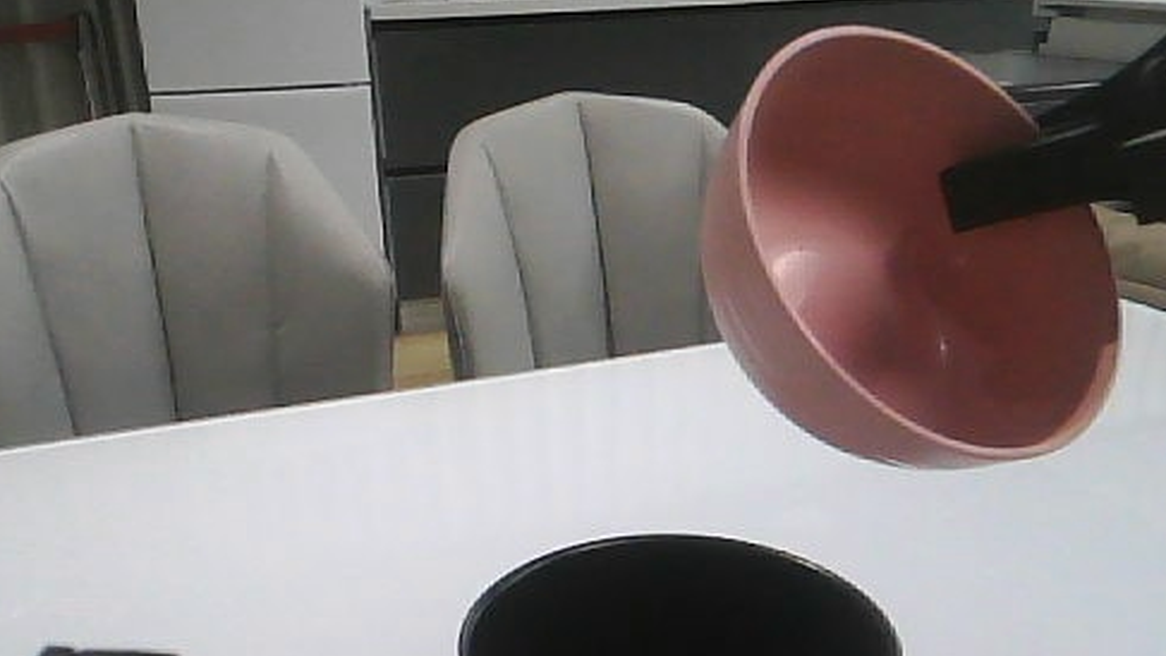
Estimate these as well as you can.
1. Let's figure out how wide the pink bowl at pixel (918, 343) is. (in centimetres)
Approximately 12 centimetres.
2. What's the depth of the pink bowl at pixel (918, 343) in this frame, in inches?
Approximately 15 inches.
